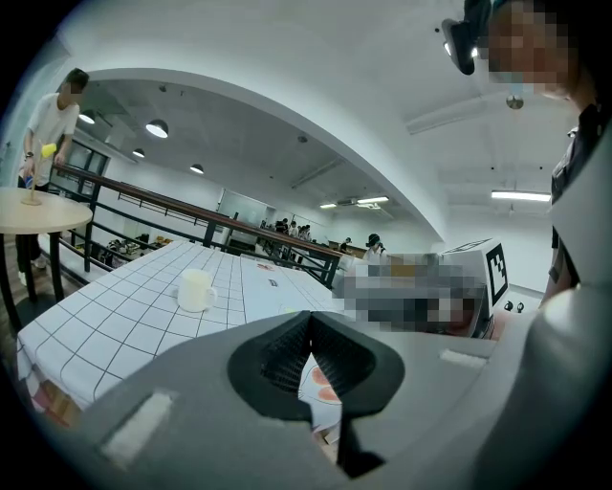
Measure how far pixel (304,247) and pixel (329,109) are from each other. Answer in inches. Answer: Close to 60.6 in.
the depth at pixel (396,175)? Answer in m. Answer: Estimated at 1.791 m.
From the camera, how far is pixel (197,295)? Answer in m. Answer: Its depth is about 0.291 m.
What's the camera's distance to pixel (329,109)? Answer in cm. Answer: 125.0 cm from the camera.
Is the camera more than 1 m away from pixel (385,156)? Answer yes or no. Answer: Yes
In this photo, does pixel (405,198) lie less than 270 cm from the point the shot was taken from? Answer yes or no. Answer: Yes
